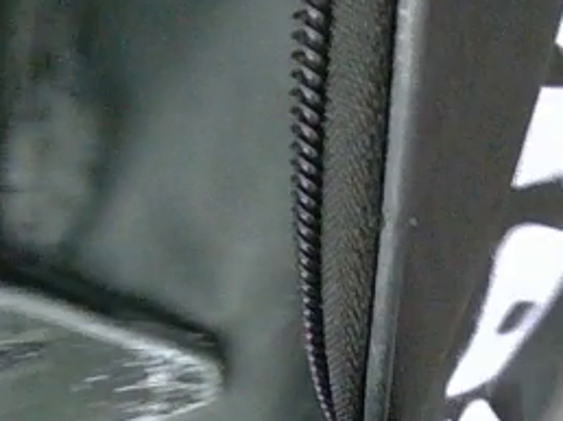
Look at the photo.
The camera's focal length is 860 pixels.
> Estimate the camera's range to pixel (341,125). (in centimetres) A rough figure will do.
11 centimetres
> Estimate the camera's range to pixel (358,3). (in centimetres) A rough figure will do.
10 centimetres
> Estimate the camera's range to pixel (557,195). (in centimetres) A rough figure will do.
24 centimetres
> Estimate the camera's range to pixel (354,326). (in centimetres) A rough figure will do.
12 centimetres
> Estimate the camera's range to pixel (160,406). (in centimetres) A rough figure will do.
16 centimetres
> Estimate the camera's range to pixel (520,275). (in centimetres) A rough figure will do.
24 centimetres
